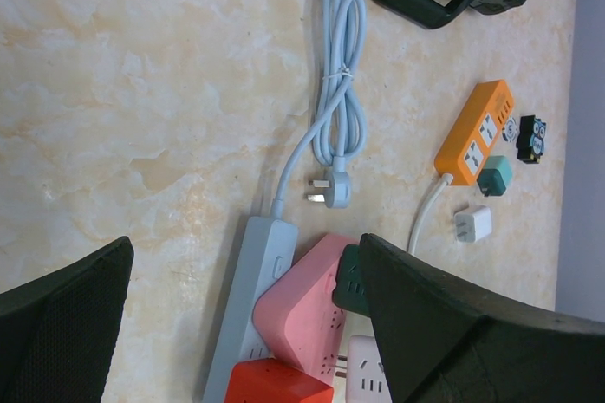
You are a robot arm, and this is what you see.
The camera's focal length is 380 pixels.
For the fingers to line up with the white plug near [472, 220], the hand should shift 0.292 meters right.
